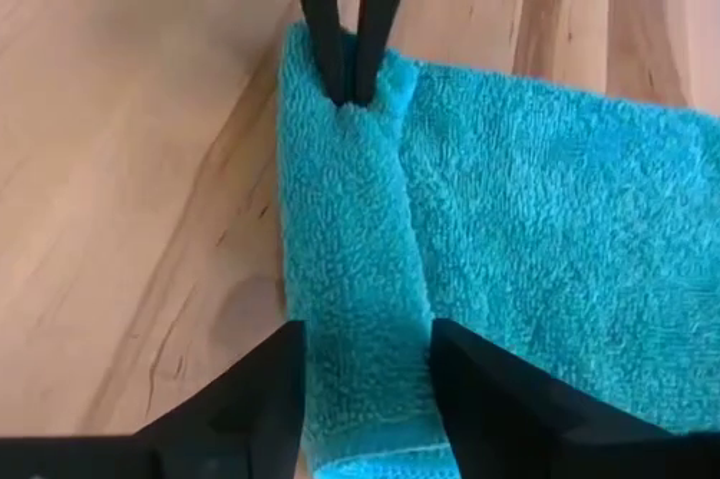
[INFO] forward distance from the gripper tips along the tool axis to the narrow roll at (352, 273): 1.5 cm
